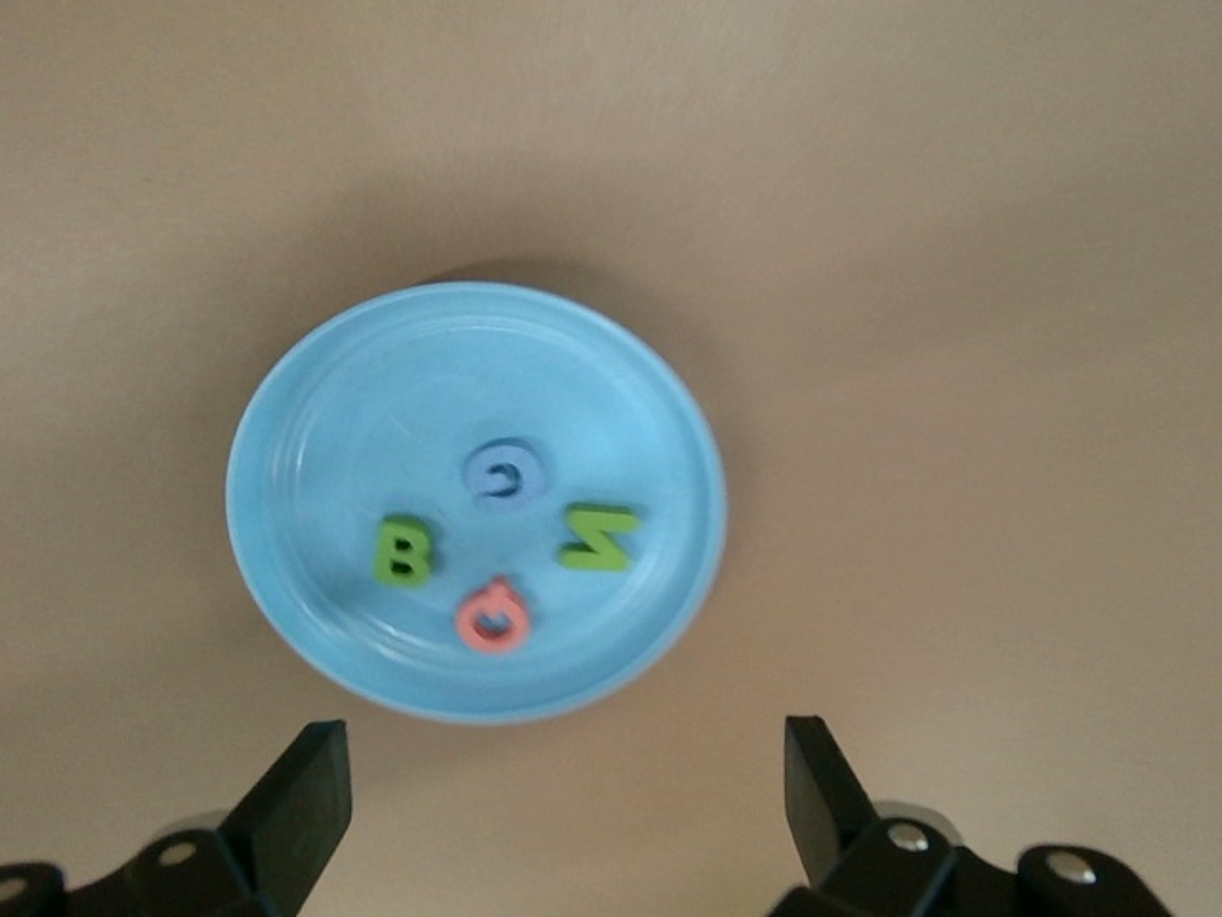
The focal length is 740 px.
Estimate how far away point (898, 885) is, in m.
0.094
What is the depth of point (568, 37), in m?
0.255
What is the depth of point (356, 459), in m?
0.304
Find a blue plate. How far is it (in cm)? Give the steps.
Location: (478, 491)
Edges: (228, 502), (724, 502)
Size in the image = 724 - 228 = 496 px
Actual size ≈ 19.5 cm
Distance = focal length · actual size / size in the image = 740 · 19.5 / 496 = 29.1 cm
